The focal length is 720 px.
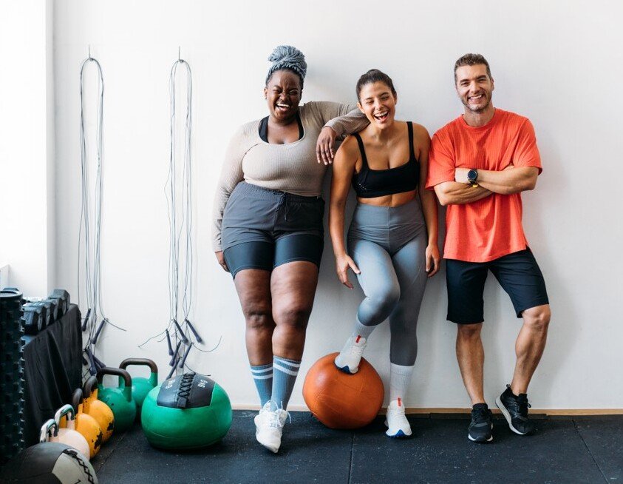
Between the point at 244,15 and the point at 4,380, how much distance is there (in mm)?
1955

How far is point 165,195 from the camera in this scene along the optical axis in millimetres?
3541

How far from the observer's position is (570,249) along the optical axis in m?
3.44

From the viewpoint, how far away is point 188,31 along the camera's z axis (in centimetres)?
345

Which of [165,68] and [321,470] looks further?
[165,68]

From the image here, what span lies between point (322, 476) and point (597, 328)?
1559 mm

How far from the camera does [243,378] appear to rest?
11.9ft

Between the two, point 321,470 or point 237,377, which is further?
point 237,377

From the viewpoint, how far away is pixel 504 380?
3.52m

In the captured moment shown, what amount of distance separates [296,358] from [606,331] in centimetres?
153

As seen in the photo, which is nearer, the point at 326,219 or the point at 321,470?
the point at 321,470

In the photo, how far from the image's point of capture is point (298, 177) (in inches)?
126

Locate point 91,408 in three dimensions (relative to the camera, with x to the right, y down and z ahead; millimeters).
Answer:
(-932, 705, 3057)

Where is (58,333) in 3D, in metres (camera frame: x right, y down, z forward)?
(-1.08, 0.39, 3.07)

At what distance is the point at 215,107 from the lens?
347 centimetres

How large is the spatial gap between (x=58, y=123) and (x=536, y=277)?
239 centimetres

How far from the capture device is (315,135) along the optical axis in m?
3.26

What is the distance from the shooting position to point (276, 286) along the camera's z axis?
3.18 metres

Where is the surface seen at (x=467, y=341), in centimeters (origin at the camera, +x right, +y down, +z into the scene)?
(73, 47, 339)

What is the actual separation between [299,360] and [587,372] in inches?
56.7

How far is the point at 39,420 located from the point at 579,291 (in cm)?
247
